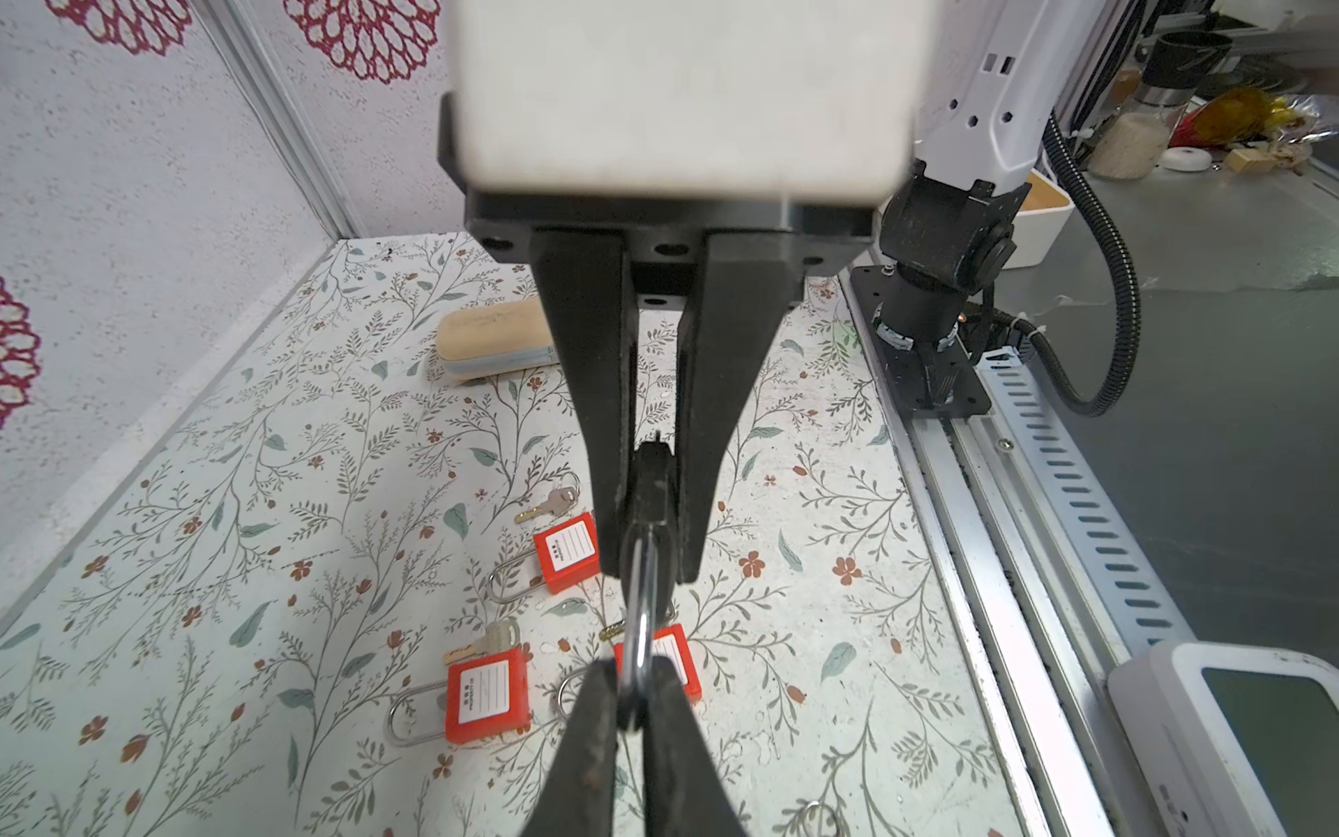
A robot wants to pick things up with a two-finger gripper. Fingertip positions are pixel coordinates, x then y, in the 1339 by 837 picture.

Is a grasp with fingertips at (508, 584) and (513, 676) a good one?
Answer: No

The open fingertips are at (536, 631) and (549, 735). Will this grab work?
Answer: No

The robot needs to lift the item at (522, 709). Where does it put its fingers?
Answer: [[438, 715], [545, 681]]

